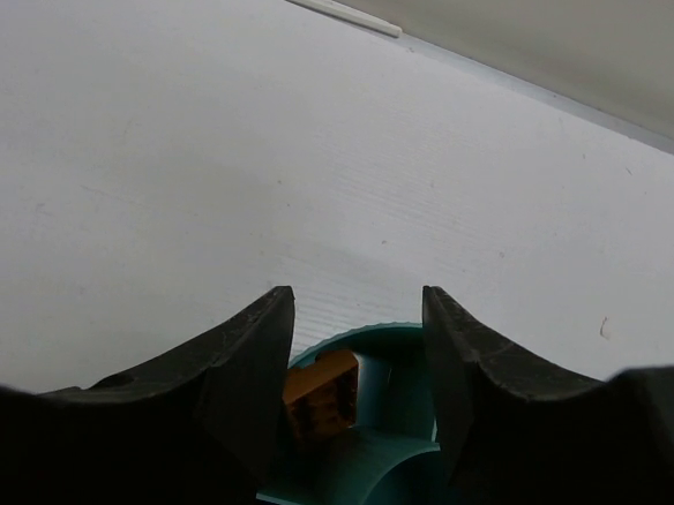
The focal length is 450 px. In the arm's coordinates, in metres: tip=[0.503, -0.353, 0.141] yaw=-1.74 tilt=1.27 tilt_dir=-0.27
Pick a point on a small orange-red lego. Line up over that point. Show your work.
Small orange-red lego: at (319, 396)
Spot straight below the gripper: (297, 347)
Error right in the picture ≈ -0.003 m
Error up in the picture ≈ -0.030 m
Picture right, in the arm's axes = (cos(yaw), sin(yaw)) = (cos(-1.74), sin(-1.74)) = (-0.168, -0.986)
Picture up, in the arm's axes = (-sin(yaw), cos(yaw)) = (0.986, -0.168)
Move = error right × picture right + error up × picture up = -0.003 × (-0.168, -0.986) + (-0.030) × (0.986, -0.168) = (-0.029, 0.008) m
Target = tip + move = (0.503, -0.353) + (-0.029, 0.008) = (0.474, -0.345) m
Distance to move = √((-0.029)² + 0.008²) = 0.030 m
Lined up to begin with (within 0.02 m)? 0.030 ≥ 0.02, so no
